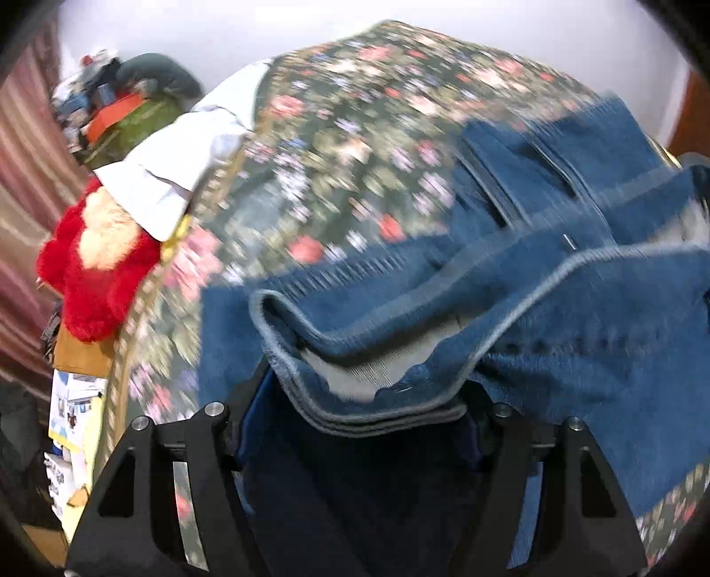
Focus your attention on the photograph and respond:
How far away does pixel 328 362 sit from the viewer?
0.11 m

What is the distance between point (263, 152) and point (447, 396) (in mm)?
300

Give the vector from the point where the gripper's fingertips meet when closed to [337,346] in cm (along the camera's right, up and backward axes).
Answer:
(-0.7, 1.0, 2.1)

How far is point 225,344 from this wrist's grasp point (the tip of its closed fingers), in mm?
70

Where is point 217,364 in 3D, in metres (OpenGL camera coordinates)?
(-0.073, -0.041, -0.126)

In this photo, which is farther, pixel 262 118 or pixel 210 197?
pixel 262 118

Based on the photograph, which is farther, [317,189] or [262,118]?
[262,118]

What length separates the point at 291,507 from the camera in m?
0.08

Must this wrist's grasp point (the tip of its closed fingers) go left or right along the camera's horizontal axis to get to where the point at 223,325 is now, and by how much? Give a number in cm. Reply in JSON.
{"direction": "left", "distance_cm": 7.3}

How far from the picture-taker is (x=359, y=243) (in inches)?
7.70

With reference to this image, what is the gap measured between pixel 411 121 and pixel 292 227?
21.9 centimetres

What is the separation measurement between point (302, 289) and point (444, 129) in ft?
0.59

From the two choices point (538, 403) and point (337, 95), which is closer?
point (538, 403)

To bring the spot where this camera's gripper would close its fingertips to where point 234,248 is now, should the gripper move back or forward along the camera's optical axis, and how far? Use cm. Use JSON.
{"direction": "forward", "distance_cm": 5.8}

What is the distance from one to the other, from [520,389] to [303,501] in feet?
0.32

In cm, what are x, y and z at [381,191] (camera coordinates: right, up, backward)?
(2.0, 7.3, -20.2)

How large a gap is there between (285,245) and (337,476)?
6.03 inches

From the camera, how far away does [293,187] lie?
0.21 m

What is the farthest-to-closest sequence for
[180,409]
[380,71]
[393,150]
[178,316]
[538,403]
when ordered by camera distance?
[380,71], [393,150], [178,316], [180,409], [538,403]

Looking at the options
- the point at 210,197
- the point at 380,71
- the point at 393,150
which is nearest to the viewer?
the point at 393,150

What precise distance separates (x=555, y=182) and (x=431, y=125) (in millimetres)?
121

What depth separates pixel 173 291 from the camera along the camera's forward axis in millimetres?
163

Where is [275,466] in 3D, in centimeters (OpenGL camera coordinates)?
(-3.4, -7.7, -9.4)

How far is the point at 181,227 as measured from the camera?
27.1 centimetres

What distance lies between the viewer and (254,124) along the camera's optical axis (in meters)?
0.32

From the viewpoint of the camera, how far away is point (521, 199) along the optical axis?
139 mm

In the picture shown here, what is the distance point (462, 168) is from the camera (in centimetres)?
15.9
